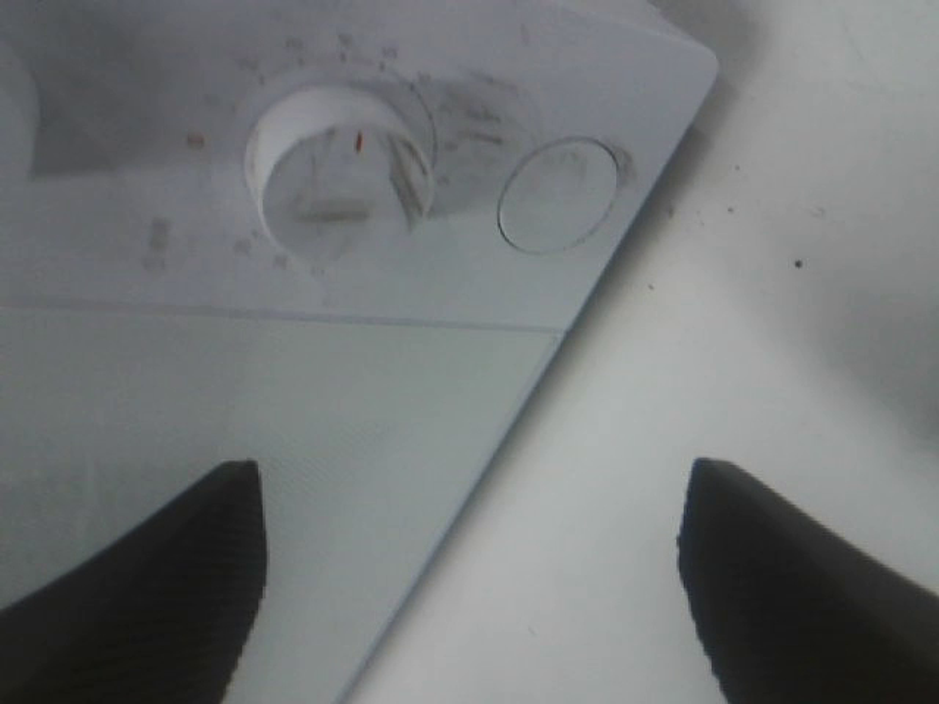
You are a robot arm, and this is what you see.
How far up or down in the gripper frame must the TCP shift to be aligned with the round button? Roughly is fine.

Jog 4 centimetres up.

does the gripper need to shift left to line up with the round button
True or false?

false

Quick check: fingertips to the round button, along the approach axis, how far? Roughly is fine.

Around 9 centimetres to go.

